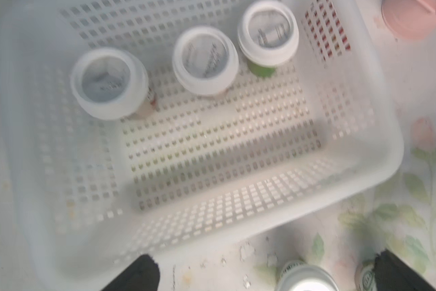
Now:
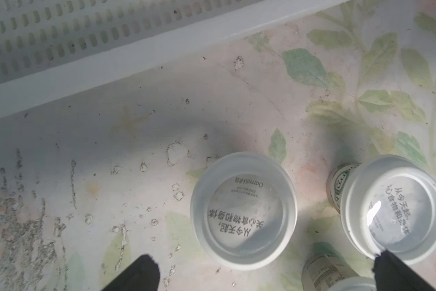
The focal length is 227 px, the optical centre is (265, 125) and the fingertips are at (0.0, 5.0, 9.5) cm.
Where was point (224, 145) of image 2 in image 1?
[279, 245]
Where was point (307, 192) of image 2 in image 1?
[341, 283]
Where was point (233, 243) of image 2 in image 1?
out of view
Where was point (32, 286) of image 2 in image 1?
out of view
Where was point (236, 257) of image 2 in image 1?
out of view
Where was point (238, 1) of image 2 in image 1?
[291, 144]
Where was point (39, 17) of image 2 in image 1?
[164, 157]
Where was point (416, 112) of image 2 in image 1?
[418, 220]
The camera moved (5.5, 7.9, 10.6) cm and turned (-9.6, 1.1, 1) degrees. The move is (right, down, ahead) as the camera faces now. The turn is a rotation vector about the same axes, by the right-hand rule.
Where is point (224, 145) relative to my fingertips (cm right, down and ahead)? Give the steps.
Match in image 1: (279, 245)
Lens distortion: small, but non-square pixels can throw off triangulation
Depth ~ 21.7 cm
Right of the camera ~ -3.9 cm
Down from the camera ~ 1.7 cm
From the fingertips = (right, down, depth) - fingertips = (-3.9, 1.7, 21.7) - (0.0, 5.0, 9.5) = (-3.9, -3.3, 12.2) cm
Between the fingers? no
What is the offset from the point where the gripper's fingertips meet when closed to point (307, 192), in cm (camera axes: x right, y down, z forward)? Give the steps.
Match in image 1: (341, 283)
Lens distortion: small, but non-square pixels can throw off triangulation
Depth ~ 22.6 cm
Right of the camera ~ 4.2 cm
Down from the camera ~ 6.2 cm
From the fingertips = (right, down, depth) - fingertips = (4.2, 6.2, 22.6) - (0.0, 5.0, 9.5) = (4.2, 1.2, 13.1) cm
Between the fingers? no
